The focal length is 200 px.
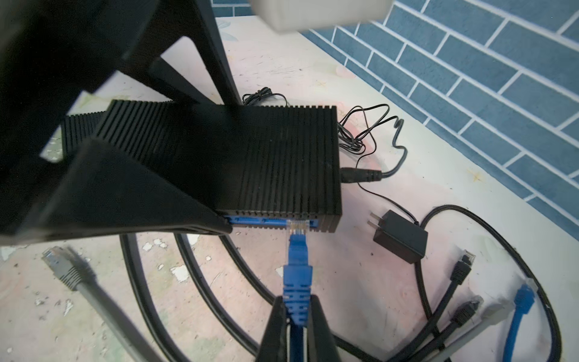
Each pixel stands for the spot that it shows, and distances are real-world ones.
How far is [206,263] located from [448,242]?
0.973ft

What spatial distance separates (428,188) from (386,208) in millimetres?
95

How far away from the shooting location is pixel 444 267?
246mm

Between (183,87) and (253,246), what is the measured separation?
0.488 ft

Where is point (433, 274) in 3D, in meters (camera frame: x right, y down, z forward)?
(0.162, 0.093, 0.238)

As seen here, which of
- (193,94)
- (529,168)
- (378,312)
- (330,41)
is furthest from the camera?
(330,41)

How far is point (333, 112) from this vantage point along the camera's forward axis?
0.120 m

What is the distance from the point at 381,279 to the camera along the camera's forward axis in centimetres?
22.3

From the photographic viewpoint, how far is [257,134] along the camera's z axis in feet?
0.378

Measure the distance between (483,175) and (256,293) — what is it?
0.425 metres

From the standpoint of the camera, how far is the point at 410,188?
12.22 inches

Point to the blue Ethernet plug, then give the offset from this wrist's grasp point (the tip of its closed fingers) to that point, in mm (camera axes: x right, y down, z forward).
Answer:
[295,256], offset (2, -21, 2)

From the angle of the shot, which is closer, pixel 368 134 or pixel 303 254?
pixel 303 254

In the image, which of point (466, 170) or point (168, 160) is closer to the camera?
point (168, 160)

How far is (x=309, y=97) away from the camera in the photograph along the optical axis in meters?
0.397

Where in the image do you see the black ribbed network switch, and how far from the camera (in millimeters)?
(266,163), 107 millimeters

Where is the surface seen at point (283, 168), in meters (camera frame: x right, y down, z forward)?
(-0.006, -0.010, 0.106)

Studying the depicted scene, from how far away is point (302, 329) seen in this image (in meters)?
0.083

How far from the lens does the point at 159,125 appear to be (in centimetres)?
11.9

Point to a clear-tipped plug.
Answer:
[67,271]
